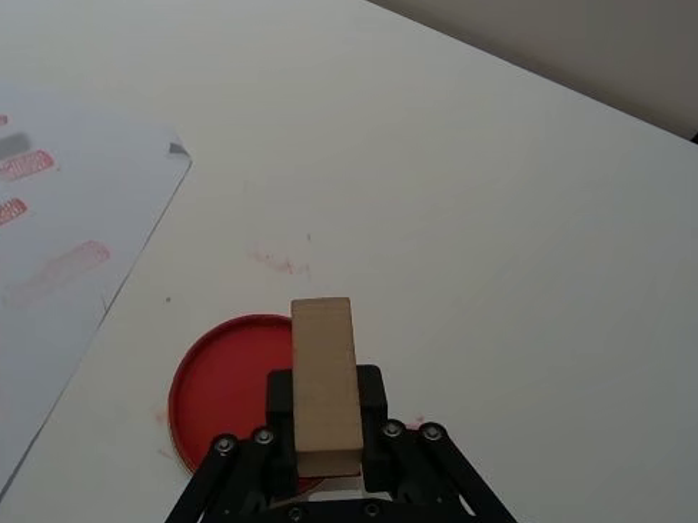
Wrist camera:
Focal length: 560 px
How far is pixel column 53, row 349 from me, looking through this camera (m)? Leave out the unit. 0.201
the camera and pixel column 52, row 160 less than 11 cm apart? No
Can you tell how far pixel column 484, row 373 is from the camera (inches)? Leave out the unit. 9.0
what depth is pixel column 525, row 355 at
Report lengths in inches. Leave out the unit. 9.3
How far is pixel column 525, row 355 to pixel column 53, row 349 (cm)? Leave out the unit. 18.5
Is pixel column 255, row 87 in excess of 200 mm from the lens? Yes
